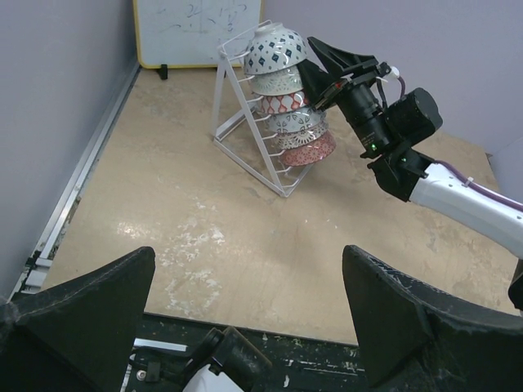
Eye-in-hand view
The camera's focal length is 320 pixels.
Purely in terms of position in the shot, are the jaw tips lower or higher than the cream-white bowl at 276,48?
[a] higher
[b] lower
b
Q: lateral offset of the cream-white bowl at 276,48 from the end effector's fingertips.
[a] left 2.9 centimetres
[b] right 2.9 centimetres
b
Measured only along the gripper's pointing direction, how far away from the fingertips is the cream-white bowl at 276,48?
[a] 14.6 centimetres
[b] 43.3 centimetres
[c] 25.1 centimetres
b
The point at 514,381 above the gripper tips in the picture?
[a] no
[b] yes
a
